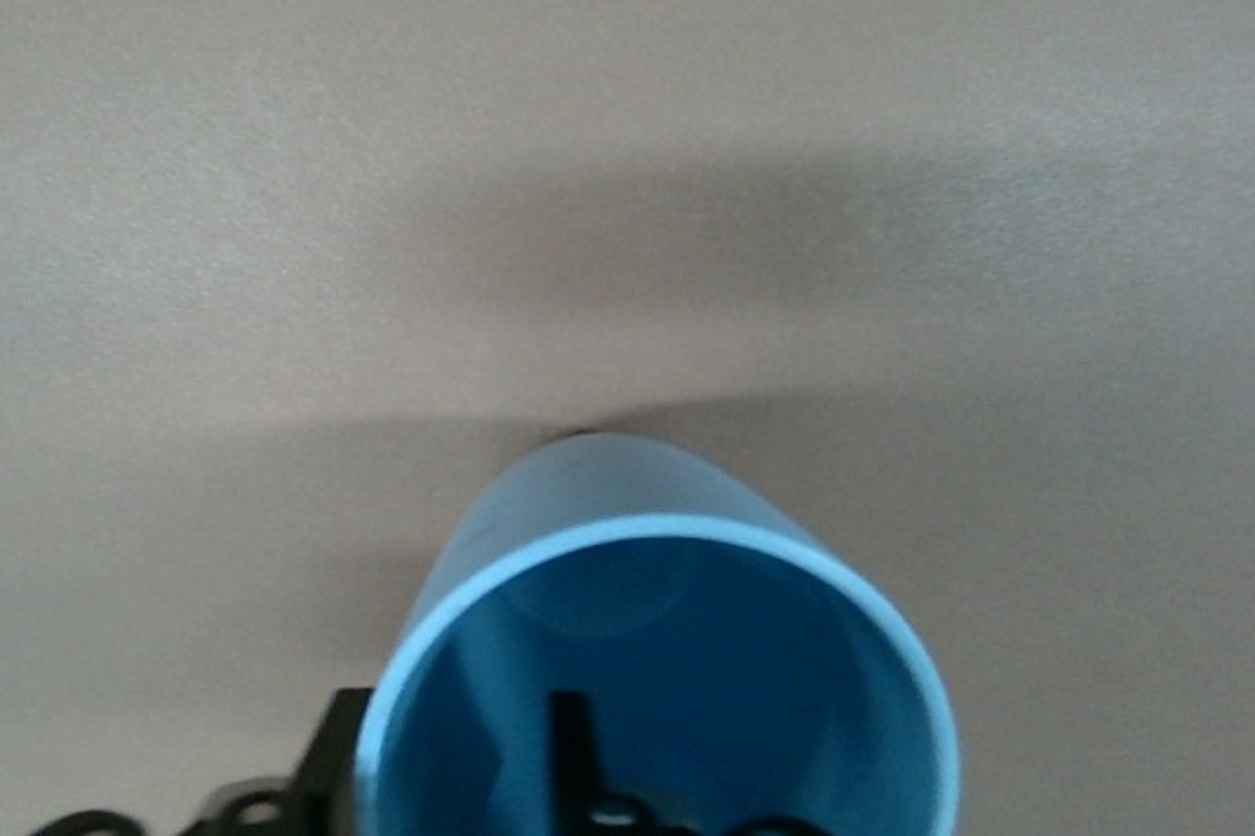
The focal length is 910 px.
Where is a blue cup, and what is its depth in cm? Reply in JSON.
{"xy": [755, 682], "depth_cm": 17.7}
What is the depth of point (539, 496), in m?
0.143
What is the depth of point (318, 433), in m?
0.214
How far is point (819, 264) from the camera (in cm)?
20.6
